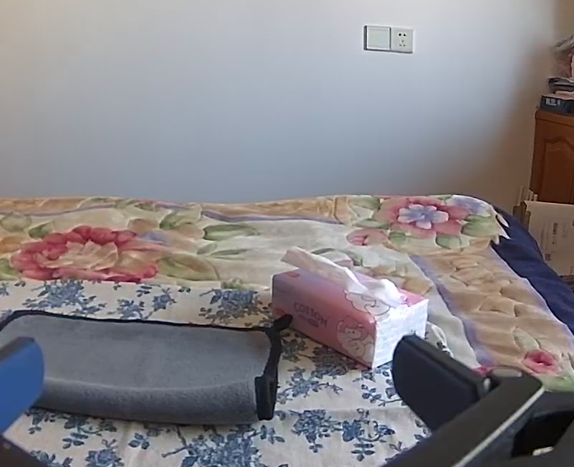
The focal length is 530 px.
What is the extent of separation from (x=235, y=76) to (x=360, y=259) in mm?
1078

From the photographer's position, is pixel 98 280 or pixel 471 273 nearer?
pixel 98 280

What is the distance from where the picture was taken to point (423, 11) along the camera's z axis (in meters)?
1.690

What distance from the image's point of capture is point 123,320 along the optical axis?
1.860ft

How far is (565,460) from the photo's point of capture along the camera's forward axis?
0.061 metres

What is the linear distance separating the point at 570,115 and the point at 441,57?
497mm

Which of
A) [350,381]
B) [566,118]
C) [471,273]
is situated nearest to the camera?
[350,381]

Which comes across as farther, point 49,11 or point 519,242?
point 49,11

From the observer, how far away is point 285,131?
179.8 centimetres

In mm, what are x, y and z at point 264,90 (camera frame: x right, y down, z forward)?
(-70, -485, 1755)

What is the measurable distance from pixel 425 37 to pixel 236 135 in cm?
74.6

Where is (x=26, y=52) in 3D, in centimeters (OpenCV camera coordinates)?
(-92.9, -65.8, 167.0)

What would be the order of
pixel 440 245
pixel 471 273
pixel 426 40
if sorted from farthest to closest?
pixel 426 40 > pixel 440 245 > pixel 471 273

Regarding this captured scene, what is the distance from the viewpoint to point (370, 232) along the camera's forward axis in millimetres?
999

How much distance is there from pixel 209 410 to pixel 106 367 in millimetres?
128

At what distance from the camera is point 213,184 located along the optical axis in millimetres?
1843

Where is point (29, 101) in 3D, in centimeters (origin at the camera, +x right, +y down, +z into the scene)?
(-93.0, -48.1, 172.6)

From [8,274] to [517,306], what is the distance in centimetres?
75.3

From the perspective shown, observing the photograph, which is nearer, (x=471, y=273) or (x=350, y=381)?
(x=350, y=381)

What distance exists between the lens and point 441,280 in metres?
0.797

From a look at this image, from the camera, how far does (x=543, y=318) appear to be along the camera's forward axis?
66.2 cm

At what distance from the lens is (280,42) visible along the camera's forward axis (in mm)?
1711

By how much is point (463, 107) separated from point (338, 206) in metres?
0.955
